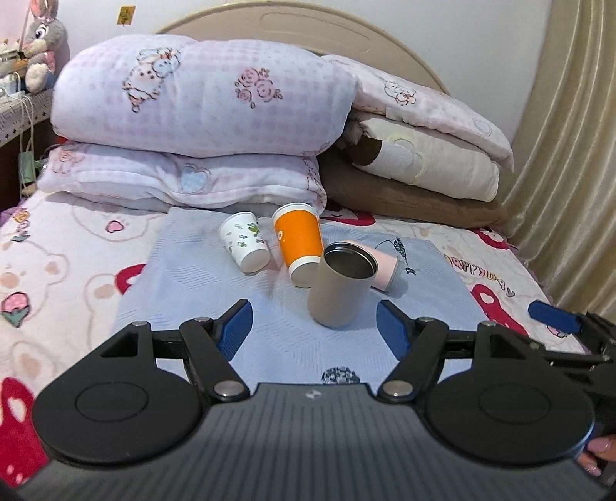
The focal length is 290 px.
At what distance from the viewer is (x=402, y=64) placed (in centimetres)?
90.6

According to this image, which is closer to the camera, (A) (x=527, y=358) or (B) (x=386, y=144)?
(A) (x=527, y=358)

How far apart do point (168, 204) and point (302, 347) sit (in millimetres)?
397

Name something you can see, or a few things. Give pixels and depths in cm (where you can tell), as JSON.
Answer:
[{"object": "grey metal cup", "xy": [341, 287], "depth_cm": 35.3}, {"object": "light blue cloth", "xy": [185, 278], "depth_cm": 40.7}, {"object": "orange cup", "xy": [299, 244], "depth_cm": 45.5}, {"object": "curtain", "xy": [570, 154]}, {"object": "pink cup", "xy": [383, 272]}]

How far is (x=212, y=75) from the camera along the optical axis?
0.427m

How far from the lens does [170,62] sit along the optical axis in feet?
1.351

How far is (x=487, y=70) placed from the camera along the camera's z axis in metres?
0.960

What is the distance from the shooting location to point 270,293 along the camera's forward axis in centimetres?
42.7

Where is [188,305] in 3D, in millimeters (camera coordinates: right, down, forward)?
(-172, 95, 369)

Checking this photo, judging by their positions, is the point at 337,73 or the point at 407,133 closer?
the point at 337,73

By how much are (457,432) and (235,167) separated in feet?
1.816

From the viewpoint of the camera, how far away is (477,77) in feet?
3.209

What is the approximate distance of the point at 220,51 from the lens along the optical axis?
44.4 centimetres

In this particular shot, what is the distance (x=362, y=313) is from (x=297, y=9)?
980 mm

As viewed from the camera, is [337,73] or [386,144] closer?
[337,73]

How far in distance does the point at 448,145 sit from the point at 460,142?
58 millimetres

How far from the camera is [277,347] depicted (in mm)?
353

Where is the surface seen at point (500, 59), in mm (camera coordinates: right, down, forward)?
(876, -824, 922)
